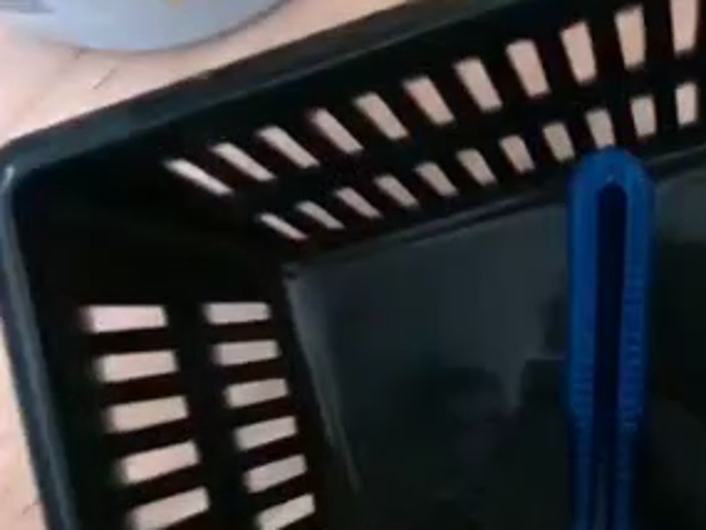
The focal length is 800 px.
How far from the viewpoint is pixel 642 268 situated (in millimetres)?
92

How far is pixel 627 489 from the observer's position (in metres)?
0.09

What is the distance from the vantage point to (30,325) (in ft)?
0.36

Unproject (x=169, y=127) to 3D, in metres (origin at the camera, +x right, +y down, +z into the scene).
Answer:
(-0.021, -0.016, 0.104)

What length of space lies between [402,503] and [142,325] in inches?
2.06

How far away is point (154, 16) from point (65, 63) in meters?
0.03

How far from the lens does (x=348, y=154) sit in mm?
117

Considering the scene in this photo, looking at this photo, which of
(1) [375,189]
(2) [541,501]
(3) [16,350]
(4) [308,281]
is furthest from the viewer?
(4) [308,281]

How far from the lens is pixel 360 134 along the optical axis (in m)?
0.11

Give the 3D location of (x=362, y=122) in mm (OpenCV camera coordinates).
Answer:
(2, -19, 109)

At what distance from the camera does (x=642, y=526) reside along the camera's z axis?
0.303ft

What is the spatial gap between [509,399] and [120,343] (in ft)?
0.20

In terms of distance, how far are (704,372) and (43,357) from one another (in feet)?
0.32

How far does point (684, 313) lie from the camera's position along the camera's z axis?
0.413ft

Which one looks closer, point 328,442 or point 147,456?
point 147,456

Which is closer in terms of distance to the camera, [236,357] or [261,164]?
[261,164]

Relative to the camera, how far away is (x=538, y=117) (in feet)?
0.37

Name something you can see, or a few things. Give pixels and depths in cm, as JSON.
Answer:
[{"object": "black tray", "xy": [504, 323], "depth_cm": 13.7}, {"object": "thin blue razor", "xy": [605, 409], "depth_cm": 9.7}]
